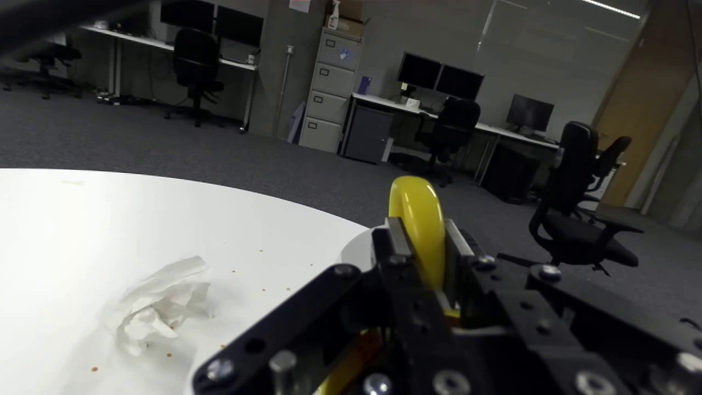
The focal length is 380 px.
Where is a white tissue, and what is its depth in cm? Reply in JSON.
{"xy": [166, 298], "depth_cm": 39.6}
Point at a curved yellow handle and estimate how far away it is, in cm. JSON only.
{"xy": [415, 206], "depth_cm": 15.7}
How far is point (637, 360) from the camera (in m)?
0.093
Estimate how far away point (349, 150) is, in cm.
437.0
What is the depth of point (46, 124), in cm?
294.3
